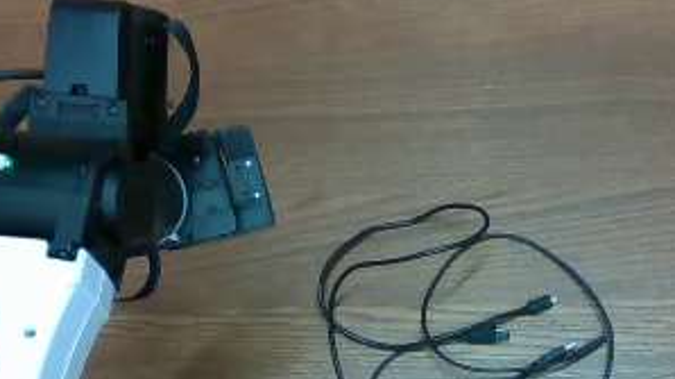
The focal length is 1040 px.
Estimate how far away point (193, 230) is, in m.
0.647
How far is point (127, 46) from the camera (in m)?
0.529
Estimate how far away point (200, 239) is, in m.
0.647
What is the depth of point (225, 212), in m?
0.646
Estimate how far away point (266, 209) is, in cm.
66.6
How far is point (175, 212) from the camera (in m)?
0.607
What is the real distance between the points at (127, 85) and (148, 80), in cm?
1.3
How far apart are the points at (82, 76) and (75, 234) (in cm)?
10.8
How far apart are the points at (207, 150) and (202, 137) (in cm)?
0.9
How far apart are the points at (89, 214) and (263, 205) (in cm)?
21.5
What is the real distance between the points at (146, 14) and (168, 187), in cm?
9.8
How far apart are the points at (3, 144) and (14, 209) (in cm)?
3.6
